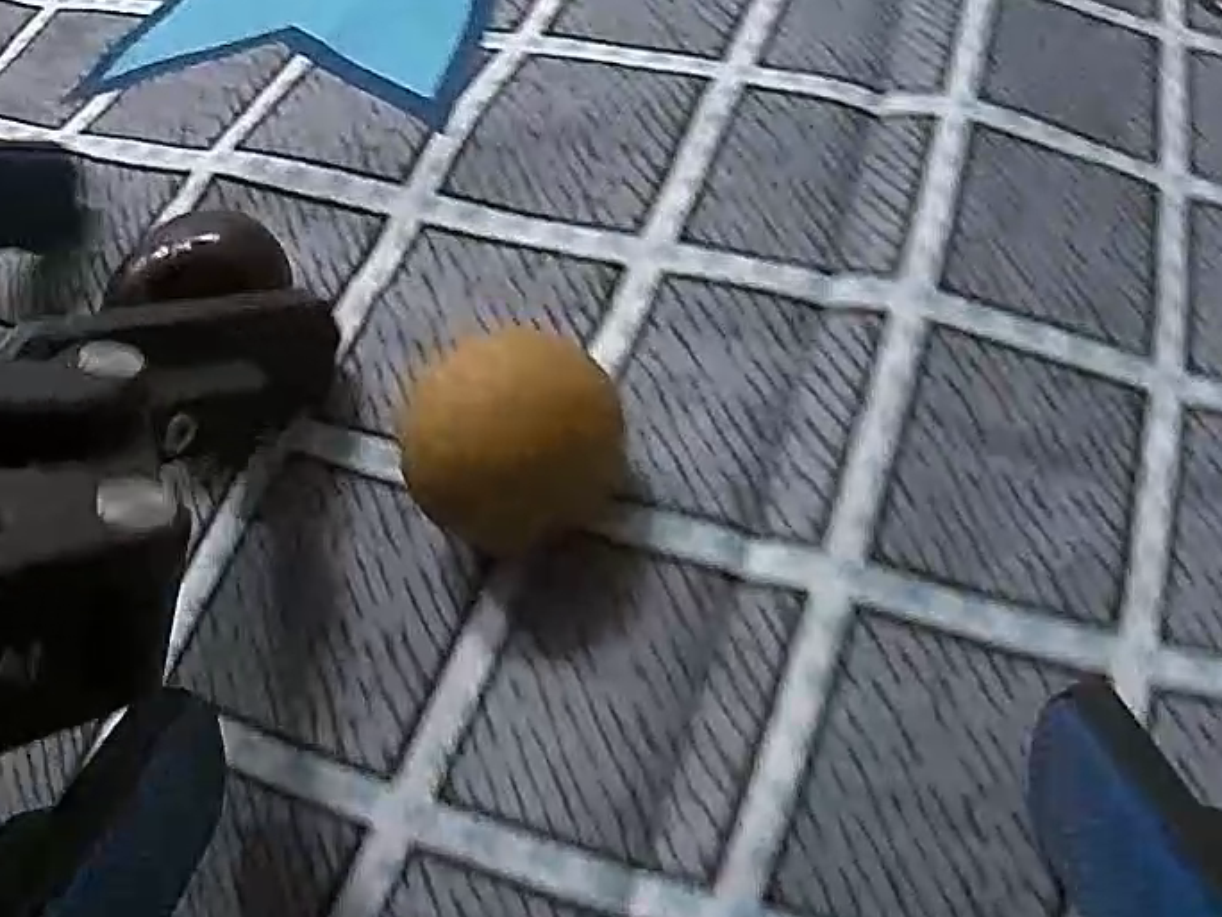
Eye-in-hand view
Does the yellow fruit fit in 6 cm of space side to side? yep
